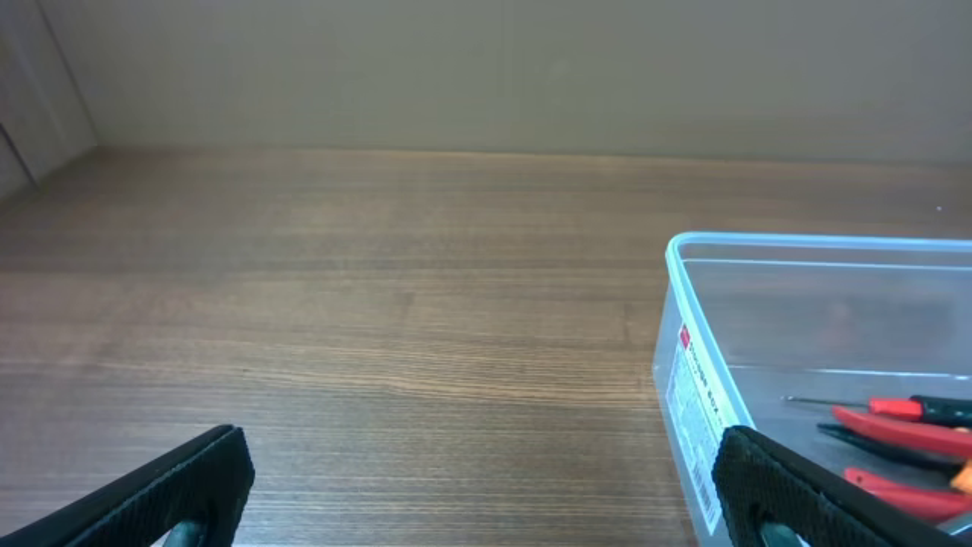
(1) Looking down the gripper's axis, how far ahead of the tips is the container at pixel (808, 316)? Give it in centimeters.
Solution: Around 18.8 centimetres to go.
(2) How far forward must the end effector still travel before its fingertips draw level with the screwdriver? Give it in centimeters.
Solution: Estimated 14.8 centimetres.
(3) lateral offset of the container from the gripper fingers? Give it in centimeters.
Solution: It comes to 19.8 centimetres right.
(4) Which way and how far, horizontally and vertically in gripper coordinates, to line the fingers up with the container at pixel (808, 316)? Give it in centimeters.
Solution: It's 19.8 centimetres right and 8.3 centimetres down in the gripper's frame.
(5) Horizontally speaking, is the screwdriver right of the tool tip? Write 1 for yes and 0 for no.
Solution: 1
